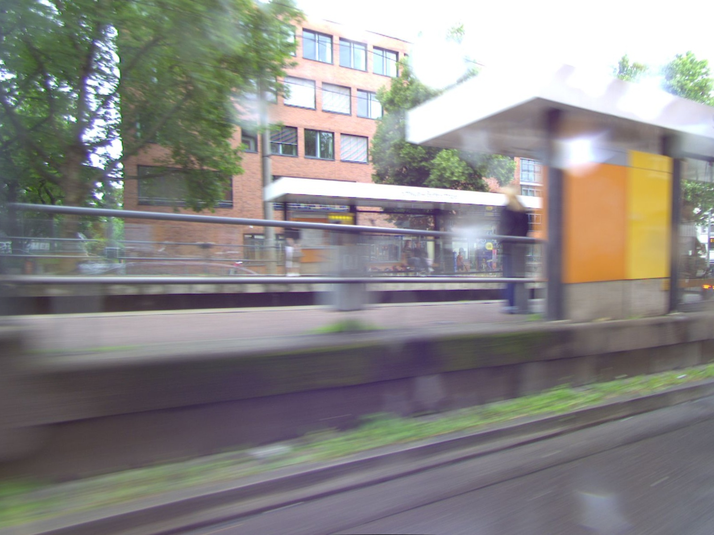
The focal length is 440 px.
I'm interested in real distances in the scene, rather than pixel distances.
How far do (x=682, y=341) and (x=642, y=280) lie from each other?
1.15 m

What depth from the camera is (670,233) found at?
5.76 meters

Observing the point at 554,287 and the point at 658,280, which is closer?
the point at 554,287

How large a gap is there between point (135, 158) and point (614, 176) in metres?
26.8

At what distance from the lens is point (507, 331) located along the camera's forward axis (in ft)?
15.1

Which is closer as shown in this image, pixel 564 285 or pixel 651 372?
pixel 564 285

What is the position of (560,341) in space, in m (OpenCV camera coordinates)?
(2.24, 0.79, 4.69)

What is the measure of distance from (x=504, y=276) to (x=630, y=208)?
5.86ft

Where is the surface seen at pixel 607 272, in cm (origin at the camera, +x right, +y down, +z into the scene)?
(306, 5, 515)

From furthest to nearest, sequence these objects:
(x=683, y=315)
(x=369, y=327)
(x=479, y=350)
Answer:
(x=683, y=315) > (x=369, y=327) > (x=479, y=350)

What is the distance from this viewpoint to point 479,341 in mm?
4106

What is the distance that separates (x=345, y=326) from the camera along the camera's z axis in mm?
3974

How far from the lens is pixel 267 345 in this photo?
384 cm

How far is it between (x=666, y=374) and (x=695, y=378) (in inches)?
12.0

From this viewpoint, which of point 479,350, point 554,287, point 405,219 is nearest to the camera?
point 479,350

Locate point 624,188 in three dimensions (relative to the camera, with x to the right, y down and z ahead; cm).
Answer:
(330, -93, 521)

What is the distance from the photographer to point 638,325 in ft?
17.1

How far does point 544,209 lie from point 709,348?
3.88 meters

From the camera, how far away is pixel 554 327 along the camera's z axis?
186 inches

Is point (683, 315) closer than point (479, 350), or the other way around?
point (479, 350)

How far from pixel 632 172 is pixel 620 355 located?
2206 mm

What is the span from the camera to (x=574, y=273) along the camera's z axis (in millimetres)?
4890

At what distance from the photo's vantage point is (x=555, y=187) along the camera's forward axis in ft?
15.8
